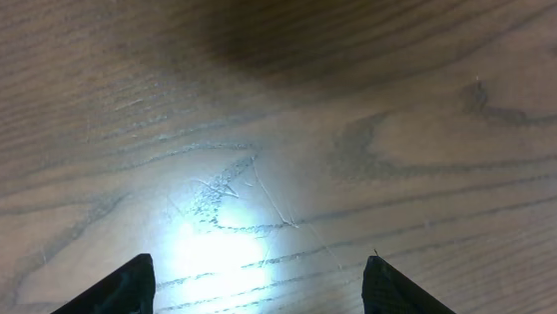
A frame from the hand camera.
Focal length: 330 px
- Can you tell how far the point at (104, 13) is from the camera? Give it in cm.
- 16.2 cm.
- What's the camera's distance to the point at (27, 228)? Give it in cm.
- 18.2 cm.
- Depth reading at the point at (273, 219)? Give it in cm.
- 19.5 cm.
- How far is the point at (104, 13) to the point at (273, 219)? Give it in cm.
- 14.5 cm.
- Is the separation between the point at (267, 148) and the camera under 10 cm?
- No.
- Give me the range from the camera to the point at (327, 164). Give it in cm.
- 19.1 cm.
